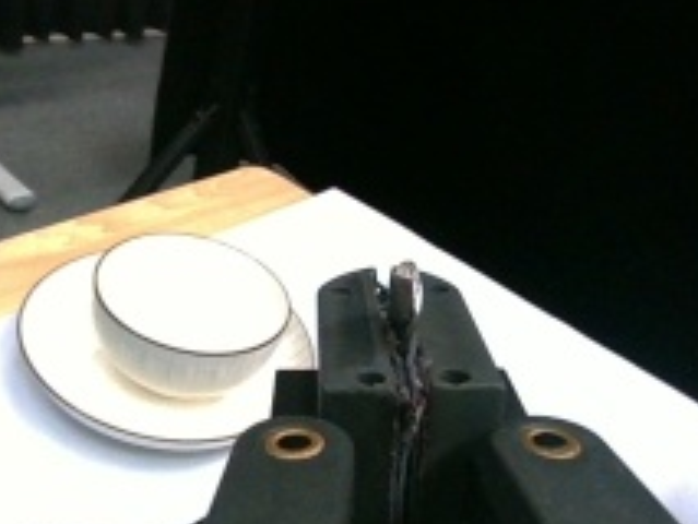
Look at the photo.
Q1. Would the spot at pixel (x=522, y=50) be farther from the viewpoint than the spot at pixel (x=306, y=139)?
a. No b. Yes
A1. a

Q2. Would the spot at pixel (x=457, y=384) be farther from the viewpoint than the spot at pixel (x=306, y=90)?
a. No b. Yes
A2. a

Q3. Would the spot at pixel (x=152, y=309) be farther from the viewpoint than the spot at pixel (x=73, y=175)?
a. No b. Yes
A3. a

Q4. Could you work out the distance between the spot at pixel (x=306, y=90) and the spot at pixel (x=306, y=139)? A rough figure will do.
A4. 0.1 metres

